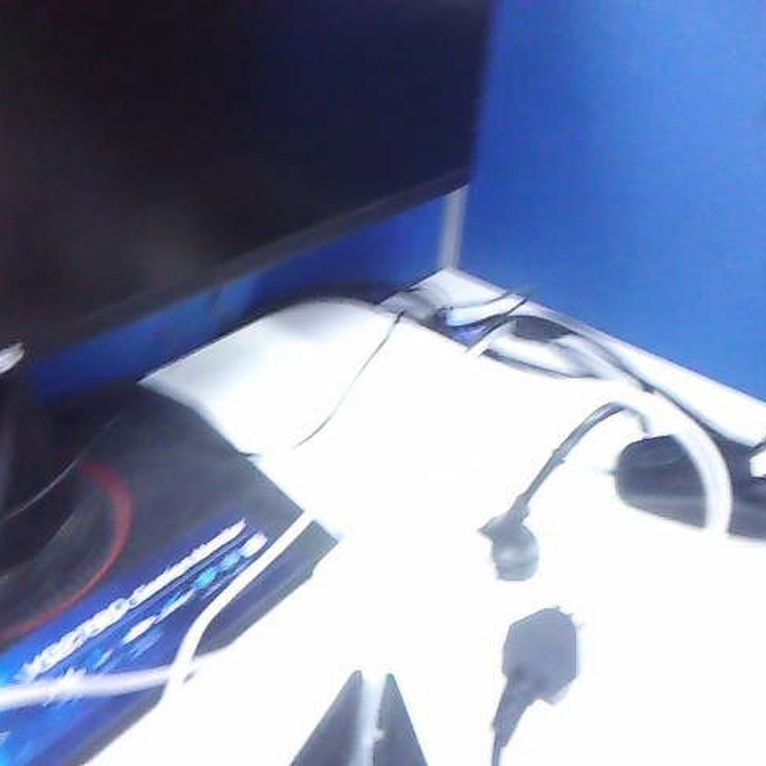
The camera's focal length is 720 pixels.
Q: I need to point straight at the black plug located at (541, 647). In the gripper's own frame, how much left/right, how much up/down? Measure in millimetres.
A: Right: 48 mm, down: 159 mm
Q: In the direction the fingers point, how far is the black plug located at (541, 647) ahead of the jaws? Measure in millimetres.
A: 144 mm
